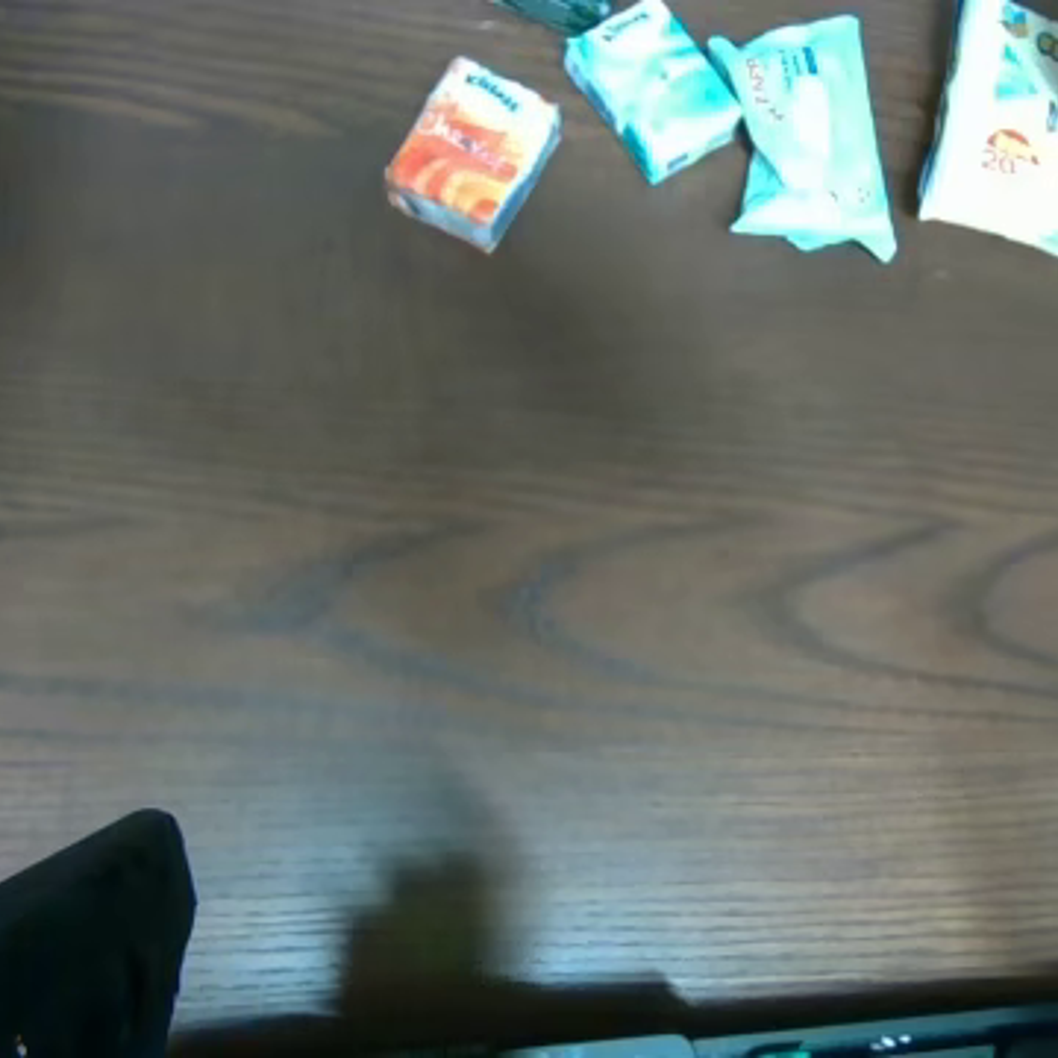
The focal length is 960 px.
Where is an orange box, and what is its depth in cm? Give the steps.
Location: (489, 130)
Edges: (432, 225), (516, 83)
Size in pixels = √((516 − 432)² + (225 − 83)²) = 165 px
True size ≈ 7.5 cm
Distance from the camera = focal length × true size ÷ size in pixels = 960 × 7.5 ÷ 165 = 43.6 cm
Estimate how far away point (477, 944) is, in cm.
37.6
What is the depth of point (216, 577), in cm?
38.6
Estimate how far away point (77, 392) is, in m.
0.390
